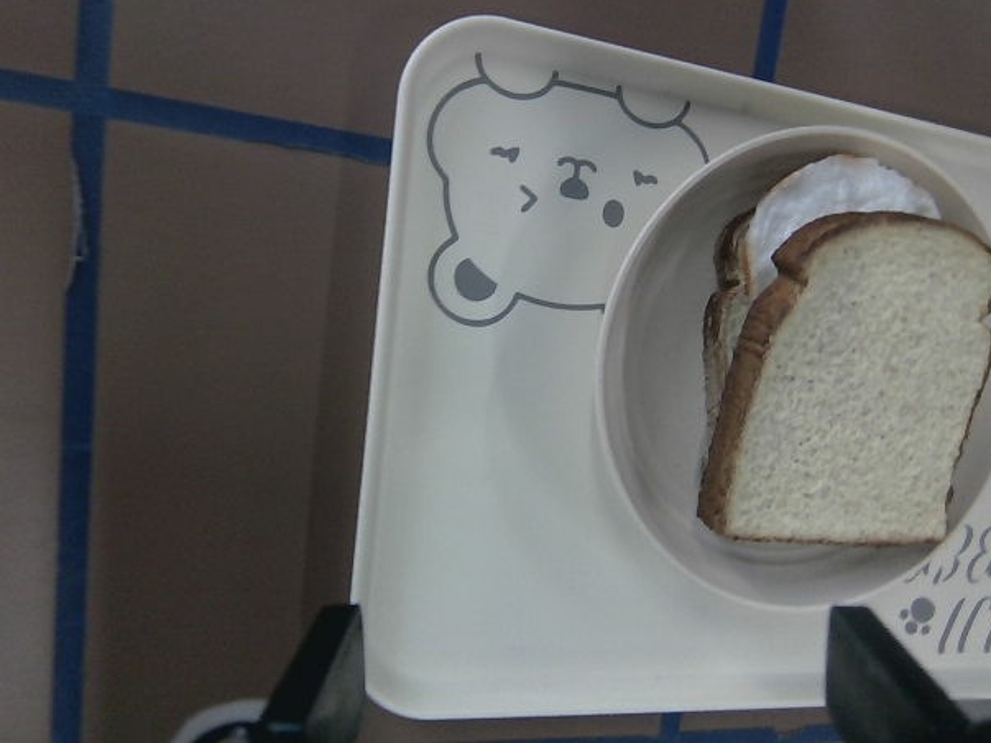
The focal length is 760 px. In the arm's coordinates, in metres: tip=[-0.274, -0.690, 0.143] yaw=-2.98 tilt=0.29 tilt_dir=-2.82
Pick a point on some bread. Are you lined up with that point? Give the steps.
Bread: at (863, 355)
Spot straight below the gripper: (460, 477)
Offset right in the picture ≈ 0.147 m
Offset up in the picture ≈ 0.044 m
Picture right, in the arm's axes = (cos(yaw), sin(yaw)) = (cos(-2.98), sin(-2.98)) = (-0.987, -0.161)
Picture up, in the arm's axes = (-sin(yaw), cos(yaw)) = (0.161, -0.987)
Move = offset right * picture right + offset up * picture up = 0.147 * (-0.987, -0.161) + 0.044 * (0.161, -0.987) = (-0.138, -0.067) m
Target = tip + move = (-0.274, -0.690) + (-0.138, -0.067) = (-0.412, -0.757) m
Distance to move = sqrt((-0.138)^2 + (-0.067)^2) = 0.153 m
Lined up (within 0.02 m)? 0.153 >= 0.02, so no
